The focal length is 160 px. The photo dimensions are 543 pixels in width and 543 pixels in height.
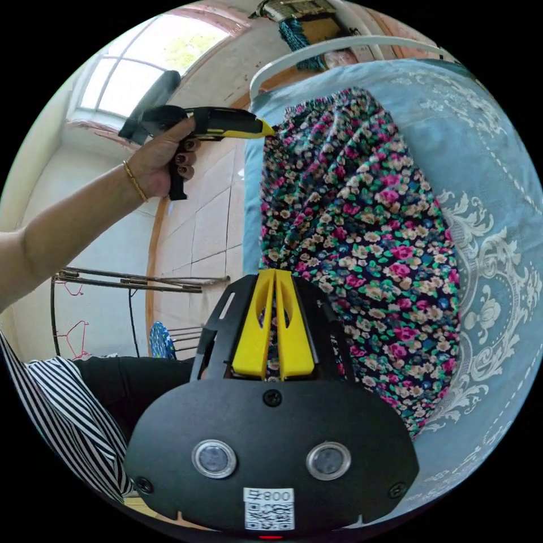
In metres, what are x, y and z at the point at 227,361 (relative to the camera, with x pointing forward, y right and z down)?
(0.060, -0.018, 0.036)

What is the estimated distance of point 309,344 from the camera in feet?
0.224

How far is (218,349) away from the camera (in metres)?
0.065

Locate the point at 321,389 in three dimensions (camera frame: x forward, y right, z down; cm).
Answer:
(4.6, 1.8, 3.9)

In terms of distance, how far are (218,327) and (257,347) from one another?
22 millimetres

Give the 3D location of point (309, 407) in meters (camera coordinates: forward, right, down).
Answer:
(0.041, 0.013, 0.043)

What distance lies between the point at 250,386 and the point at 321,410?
0.026 metres

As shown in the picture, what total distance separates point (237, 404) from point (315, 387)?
0.027 meters

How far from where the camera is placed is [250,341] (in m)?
0.069

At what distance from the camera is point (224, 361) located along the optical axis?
60 millimetres

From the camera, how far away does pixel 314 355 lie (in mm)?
63

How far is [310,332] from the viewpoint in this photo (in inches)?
2.86

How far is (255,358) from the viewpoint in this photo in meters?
0.063

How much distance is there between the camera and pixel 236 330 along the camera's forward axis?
73 millimetres

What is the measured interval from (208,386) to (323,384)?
1.62 inches

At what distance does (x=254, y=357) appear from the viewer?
0.063 meters
